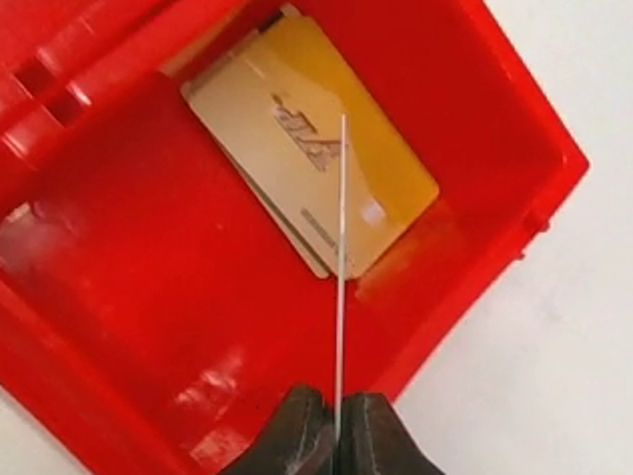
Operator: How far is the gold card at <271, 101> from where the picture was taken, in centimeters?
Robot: 28.0cm
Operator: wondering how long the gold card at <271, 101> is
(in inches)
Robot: 3.5in
